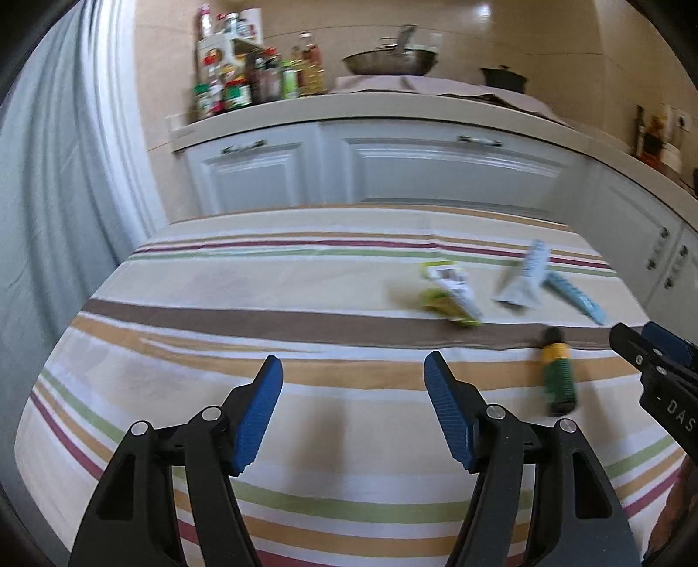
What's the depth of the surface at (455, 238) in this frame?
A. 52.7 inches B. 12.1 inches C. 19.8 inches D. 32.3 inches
B. 12.1 inches
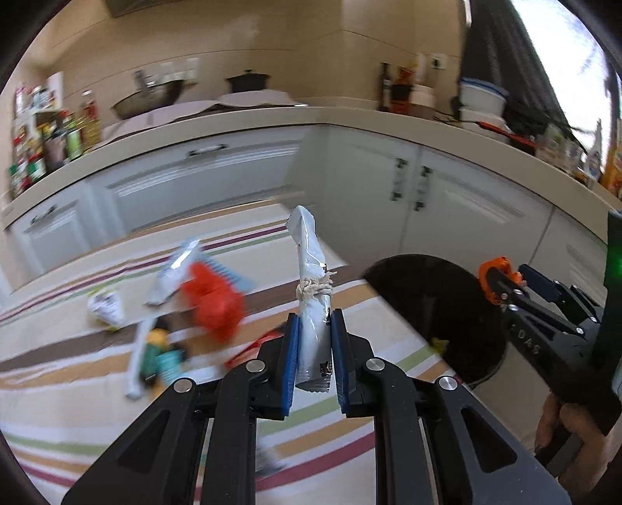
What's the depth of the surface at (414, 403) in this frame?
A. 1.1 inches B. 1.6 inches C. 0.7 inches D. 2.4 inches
D. 2.4 inches
